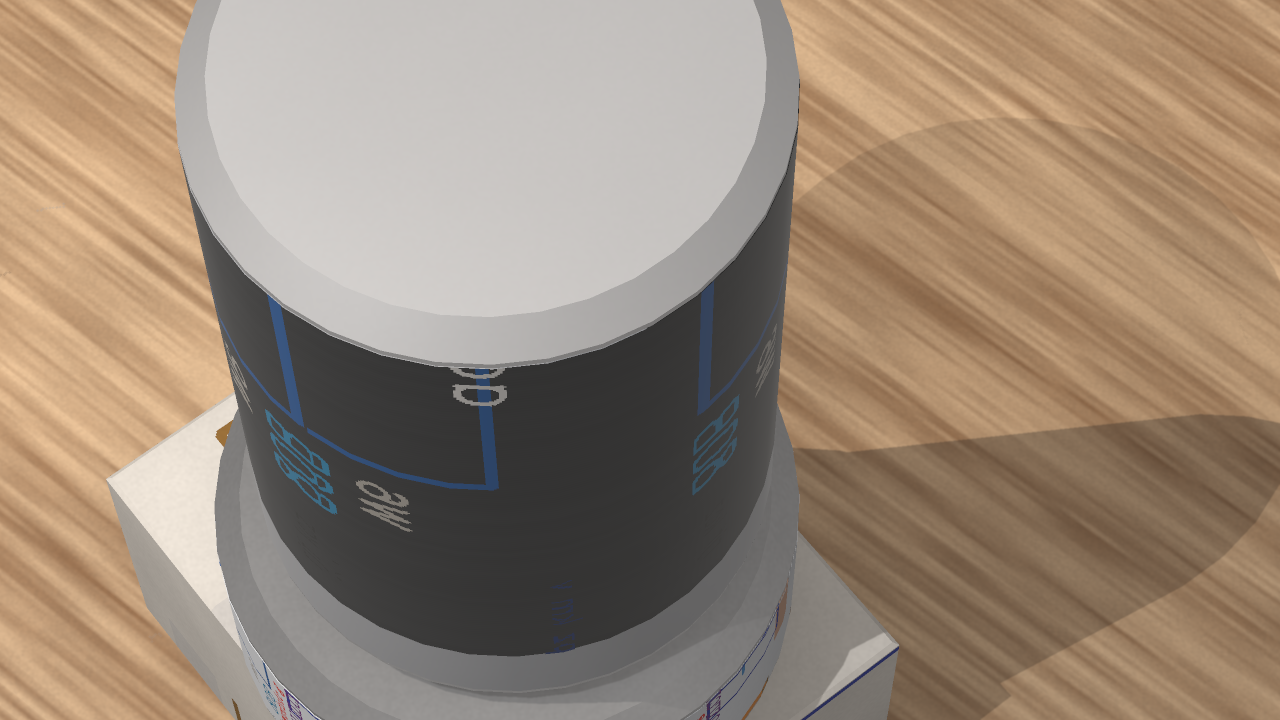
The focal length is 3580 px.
If you stretched a string from the spot at pixel (872, 250) straight to the can located at (499, 310), how long would it be?
24 cm
please estimate depth for the spot at pixel (174, 194)
64 cm
Quick sanity check: the can located at (499, 310) more than 80 cm out from the camera? Return a boolean.
False
Checking: how far is the spot at pixel (643, 678) from my camera right now?
50 cm
i need the depth for the spot at pixel (872, 250)
64 cm
How far is the spot at pixel (1166, 441) located from the spot at pixel (332, 617)?
18 cm
delta depth the spot at pixel (1166, 441) vs the spot at pixel (722, 154)?
20 cm
How far is the spot at pixel (722, 641) from me, looking through this camera?
51 cm
